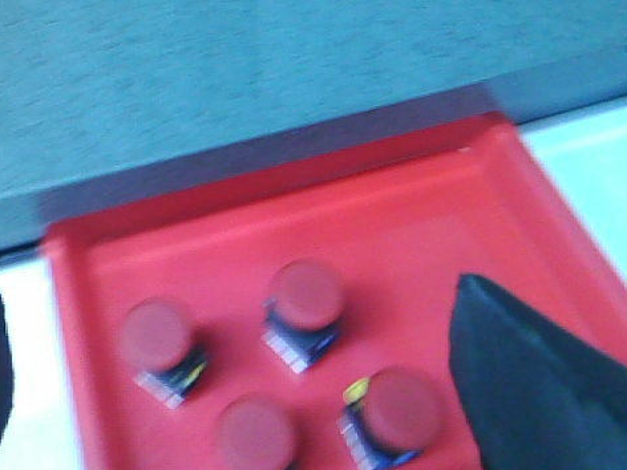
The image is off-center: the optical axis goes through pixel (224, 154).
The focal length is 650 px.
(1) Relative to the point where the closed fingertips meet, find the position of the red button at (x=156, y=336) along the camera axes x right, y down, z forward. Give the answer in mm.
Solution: -37, 60, 215
